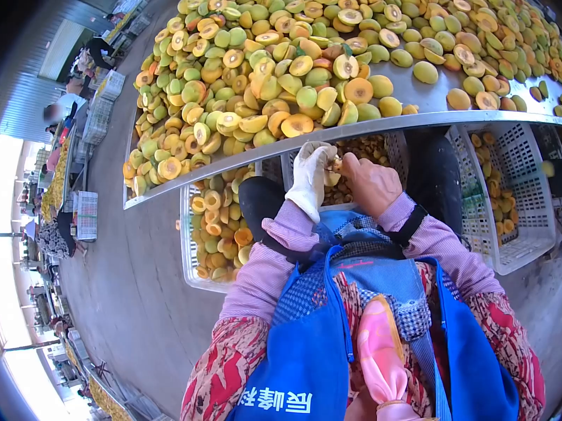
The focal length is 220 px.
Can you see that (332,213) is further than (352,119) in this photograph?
Yes

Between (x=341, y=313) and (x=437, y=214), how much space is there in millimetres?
306

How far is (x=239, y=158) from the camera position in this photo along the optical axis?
0.473 metres

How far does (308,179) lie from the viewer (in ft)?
1.032

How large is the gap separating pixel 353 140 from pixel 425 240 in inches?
25.31

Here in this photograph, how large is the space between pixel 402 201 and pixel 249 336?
0.279 meters

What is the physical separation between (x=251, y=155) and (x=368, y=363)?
1.429ft

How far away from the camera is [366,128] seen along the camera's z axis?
366 mm

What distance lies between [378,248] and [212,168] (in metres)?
0.409

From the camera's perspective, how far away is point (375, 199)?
0.293 metres

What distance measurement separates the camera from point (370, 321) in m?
0.155

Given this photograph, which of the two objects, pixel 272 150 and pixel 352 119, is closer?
pixel 352 119

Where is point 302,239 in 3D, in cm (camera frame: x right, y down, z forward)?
(3.3, 4.3, 32.1)

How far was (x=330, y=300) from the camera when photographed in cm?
19.3

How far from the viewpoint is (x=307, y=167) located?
1.033 feet

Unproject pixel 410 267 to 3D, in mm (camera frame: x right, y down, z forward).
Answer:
(151, 67, 214)

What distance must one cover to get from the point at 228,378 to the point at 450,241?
335mm

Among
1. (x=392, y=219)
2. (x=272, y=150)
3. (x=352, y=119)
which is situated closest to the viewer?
(x=392, y=219)

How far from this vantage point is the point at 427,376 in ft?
0.340

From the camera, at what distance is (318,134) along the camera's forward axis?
1.326ft

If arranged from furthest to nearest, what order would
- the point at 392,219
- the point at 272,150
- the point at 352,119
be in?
the point at 272,150, the point at 352,119, the point at 392,219

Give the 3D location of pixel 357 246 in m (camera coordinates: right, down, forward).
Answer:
(0.136, 0.065, 0.364)
